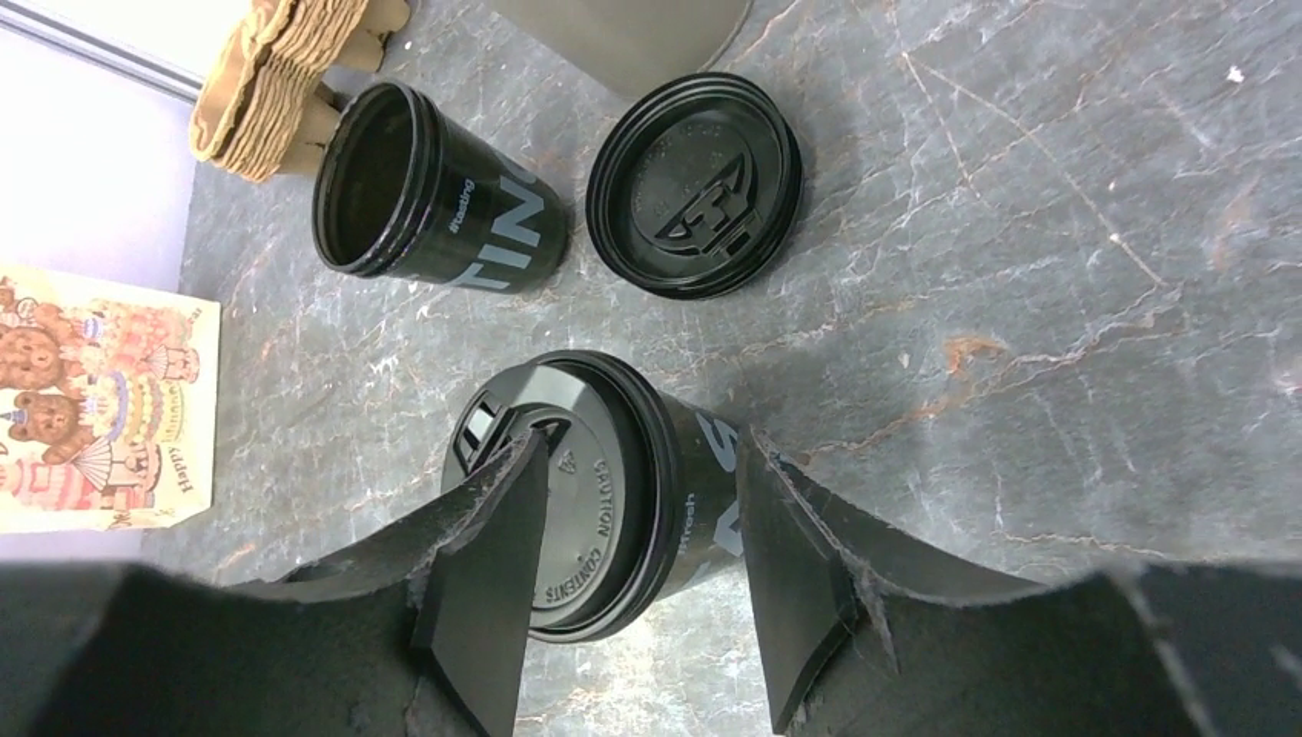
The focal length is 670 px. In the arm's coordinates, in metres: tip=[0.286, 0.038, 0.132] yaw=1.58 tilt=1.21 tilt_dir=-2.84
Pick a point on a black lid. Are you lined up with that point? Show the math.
Black lid: at (697, 169)
Spot straight below the gripper: (848, 475)
Offset right in the picture ≈ -0.046 m
Offset up in the picture ≈ 0.128 m
Picture right, in the arm's axes = (cos(yaw), sin(yaw)) = (cos(1.58), sin(1.58)) = (-0.009, 1.000)
Picture up, in the arm's axes = (-sin(yaw), cos(yaw)) = (-1.000, -0.009)
Move = offset right * picture right + offset up * picture up = -0.046 * (-0.009, 1.000) + 0.128 * (-1.000, -0.009) = (-0.128, -0.047) m
New position = tip + move = (0.286, 0.038) + (-0.128, -0.047) = (0.158, -0.009) m
Distance to move = sqrt((-0.128)^2 + (-0.047)^2) = 0.136 m
Lined up (within 0.02 m)? 0.136 >= 0.02, so no
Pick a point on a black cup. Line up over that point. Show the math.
Black cup: at (432, 211)
Spot straight below the gripper: (848, 475)
Offset right in the picture ≈ -0.137 m
Offset up in the picture ≈ 0.111 m
Picture right, in the arm's axes = (cos(yaw), sin(yaw)) = (cos(1.58), sin(1.58)) = (-0.009, 1.000)
Picture up, in the arm's axes = (-sin(yaw), cos(yaw)) = (-1.000, -0.009)
Move = offset right * picture right + offset up * picture up = -0.137 * (-0.009, 1.000) + 0.111 * (-1.000, -0.009) = (-0.110, -0.138) m
New position = tip + move = (0.286, 0.038) + (-0.110, -0.138) = (0.176, -0.100) m
Distance to move = sqrt((-0.110)^2 + (-0.138)^2) = 0.176 m
Lined up already (within 0.02 m)? 0.176 >= 0.02, so no
